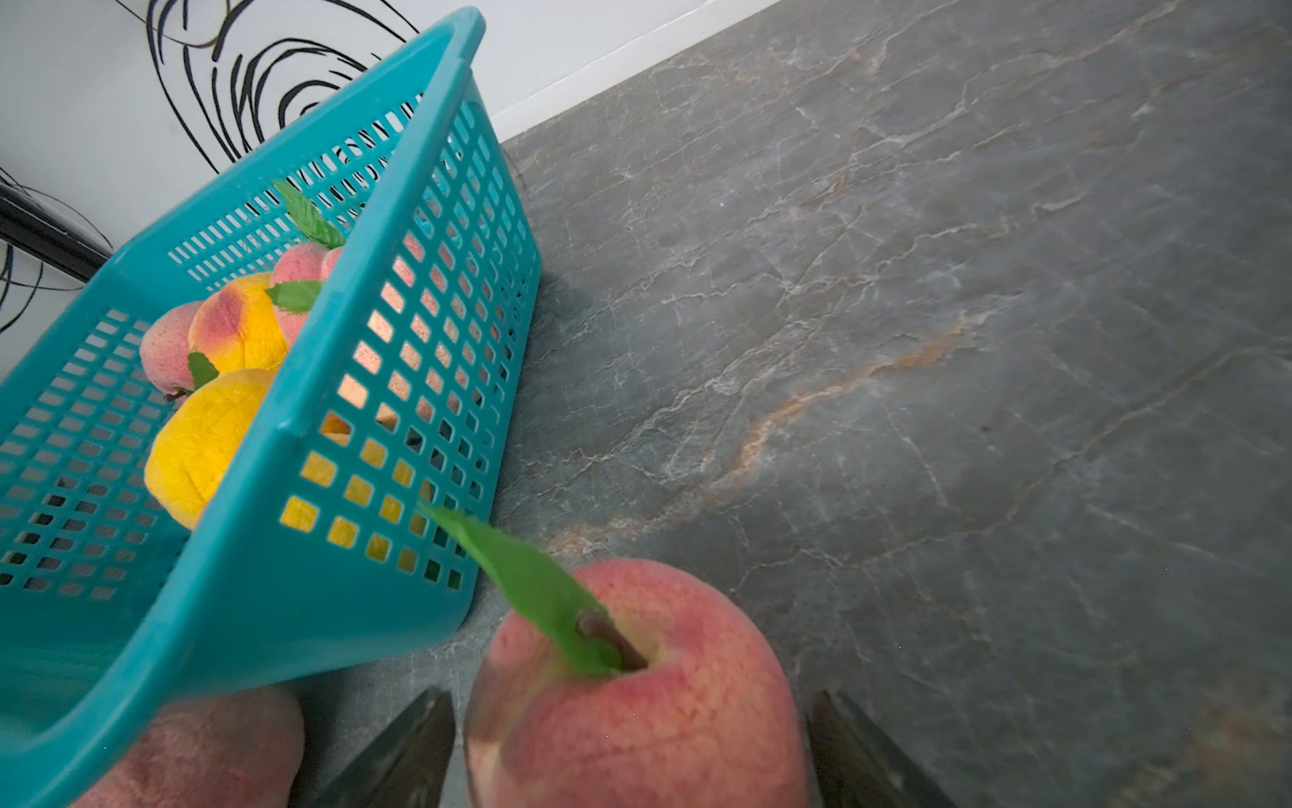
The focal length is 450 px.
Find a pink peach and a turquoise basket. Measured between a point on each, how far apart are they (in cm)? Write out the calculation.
Pink peach: at (679, 733), depth ≈ 7.5 cm
Turquoise basket: at (212, 607), depth ≈ 7.9 cm
Difference across the image ≈ 8.3 cm
Depth difference = 7.9 − 7.5 = 0.4 cm
Straight-line distance = √(difference across the image² + depth difference²) = √(8.3² + 0.4²) = 8.3 cm
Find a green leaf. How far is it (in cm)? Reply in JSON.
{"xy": [545, 596], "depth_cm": 8.9}
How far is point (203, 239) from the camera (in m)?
0.307
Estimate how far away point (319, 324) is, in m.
0.106
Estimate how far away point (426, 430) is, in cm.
15.1
